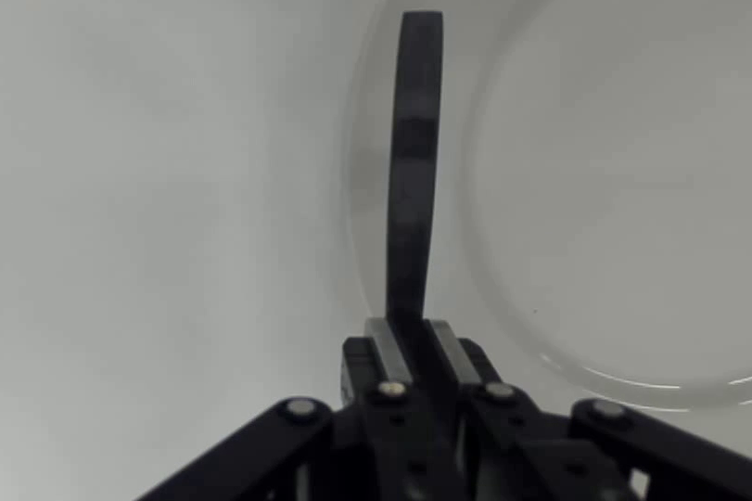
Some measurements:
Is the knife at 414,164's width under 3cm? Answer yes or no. yes
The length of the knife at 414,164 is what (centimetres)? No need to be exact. 8cm
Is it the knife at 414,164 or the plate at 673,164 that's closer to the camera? the knife
